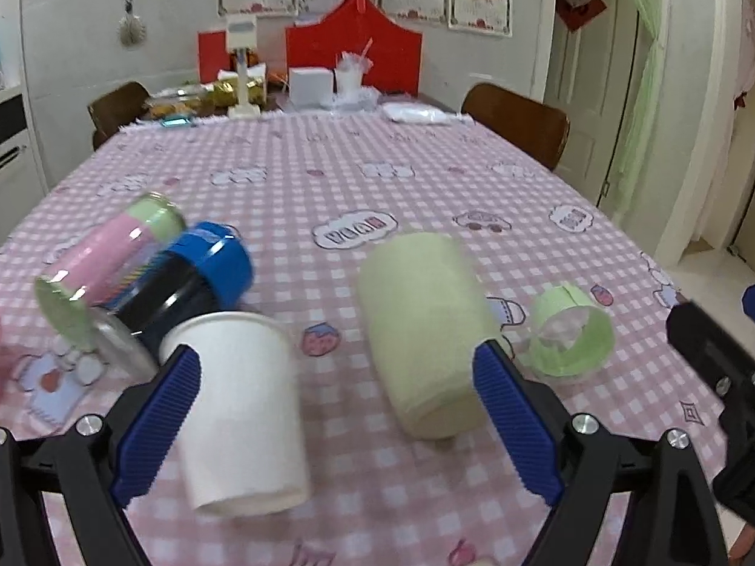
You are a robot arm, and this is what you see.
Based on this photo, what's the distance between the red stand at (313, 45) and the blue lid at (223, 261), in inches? The red stand at (313, 45) and the blue lid at (223, 261) sit about 38.1 inches from each other.
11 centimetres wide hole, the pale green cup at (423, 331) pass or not yes
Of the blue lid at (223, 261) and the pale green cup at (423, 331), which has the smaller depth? Of the blue lid at (223, 261) and the pale green cup at (423, 331), the camera is closer to the pale green cup.
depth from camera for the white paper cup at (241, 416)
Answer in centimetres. The distance between the lens and the white paper cup at (241, 416) is 14.5 centimetres.
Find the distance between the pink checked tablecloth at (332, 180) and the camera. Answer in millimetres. The camera is separated from the pink checked tablecloth at (332, 180) by 493 millimetres.
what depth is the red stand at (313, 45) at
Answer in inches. Looking through the camera, the red stand at (313, 45) is about 39.2 inches away.
